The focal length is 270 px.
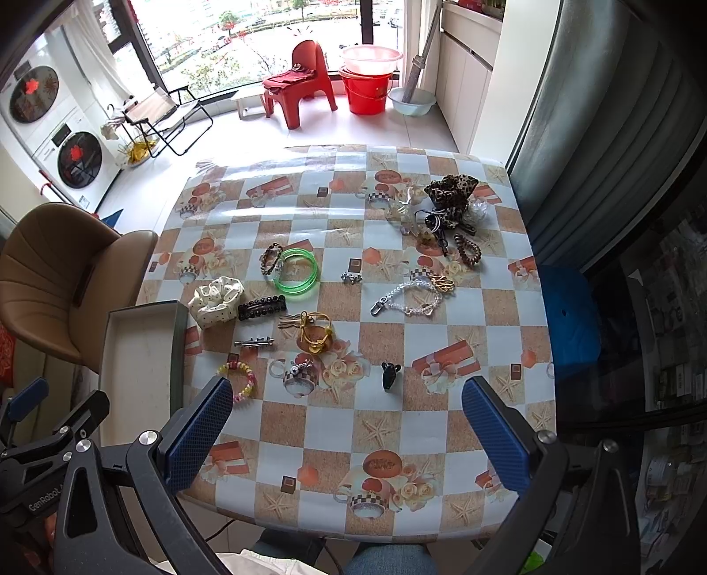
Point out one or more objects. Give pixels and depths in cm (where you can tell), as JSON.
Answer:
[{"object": "leopard scrunchie", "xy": [450, 194], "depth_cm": 42.7}, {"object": "clear bead chain", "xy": [408, 298]}]

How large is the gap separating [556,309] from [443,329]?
39.2 centimetres

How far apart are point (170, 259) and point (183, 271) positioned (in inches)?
2.21

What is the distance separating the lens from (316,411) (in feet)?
1.158

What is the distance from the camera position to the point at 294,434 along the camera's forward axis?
13.47 inches

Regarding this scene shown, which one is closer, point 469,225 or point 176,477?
point 176,477

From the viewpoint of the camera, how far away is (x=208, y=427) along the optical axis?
87 mm

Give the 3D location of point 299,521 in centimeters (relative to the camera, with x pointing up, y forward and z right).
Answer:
(-30.5, 28.4, -6.5)

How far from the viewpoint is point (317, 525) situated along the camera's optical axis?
28.0 centimetres

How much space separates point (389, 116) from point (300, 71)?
0.680 metres

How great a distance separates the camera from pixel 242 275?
444 millimetres

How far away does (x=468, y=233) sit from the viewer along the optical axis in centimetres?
44.4

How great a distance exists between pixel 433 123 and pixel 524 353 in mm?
1662

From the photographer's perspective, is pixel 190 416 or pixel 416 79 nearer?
pixel 190 416

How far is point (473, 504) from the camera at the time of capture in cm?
27.6

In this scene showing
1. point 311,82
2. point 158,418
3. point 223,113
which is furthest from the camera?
point 223,113

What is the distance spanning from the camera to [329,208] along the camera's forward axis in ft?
1.589

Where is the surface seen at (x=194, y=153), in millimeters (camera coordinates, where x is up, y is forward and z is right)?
(1071, 1516, -1096)
